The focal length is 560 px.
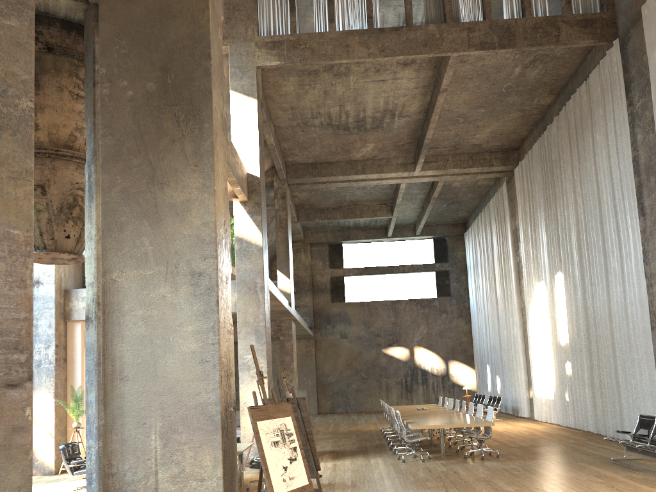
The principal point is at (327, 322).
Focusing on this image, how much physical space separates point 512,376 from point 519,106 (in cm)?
957

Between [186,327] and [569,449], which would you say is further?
[569,449]

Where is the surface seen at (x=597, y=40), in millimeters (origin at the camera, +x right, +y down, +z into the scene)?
(5902, -6166, 12335)

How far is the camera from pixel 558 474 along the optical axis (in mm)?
9305

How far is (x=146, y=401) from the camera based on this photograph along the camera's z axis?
507 cm

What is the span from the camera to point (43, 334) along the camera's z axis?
12.2 meters

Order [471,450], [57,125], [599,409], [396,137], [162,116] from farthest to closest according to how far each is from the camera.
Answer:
[396,137]
[599,409]
[471,450]
[57,125]
[162,116]

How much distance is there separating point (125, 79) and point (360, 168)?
49.4ft

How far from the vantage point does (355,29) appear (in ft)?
41.3

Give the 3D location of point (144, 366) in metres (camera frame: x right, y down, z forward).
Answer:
(-1.67, 0.40, 5.11)

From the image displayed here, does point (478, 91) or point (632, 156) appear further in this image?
point (478, 91)

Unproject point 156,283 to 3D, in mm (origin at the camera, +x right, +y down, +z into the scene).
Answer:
(-1577, -356, 5180)

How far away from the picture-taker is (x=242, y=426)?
11.8m

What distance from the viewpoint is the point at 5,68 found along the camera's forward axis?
469 centimetres

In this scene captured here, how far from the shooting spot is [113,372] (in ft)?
16.8

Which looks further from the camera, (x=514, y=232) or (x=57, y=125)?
(x=514, y=232)

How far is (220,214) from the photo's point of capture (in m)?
5.38

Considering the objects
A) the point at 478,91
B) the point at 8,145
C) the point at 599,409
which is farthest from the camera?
the point at 478,91

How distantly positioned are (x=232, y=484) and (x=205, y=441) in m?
0.61

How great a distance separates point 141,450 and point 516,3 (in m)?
12.9

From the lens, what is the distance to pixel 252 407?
5050 millimetres

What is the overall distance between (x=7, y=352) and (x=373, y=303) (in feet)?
81.6

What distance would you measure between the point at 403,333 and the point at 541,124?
1342 cm
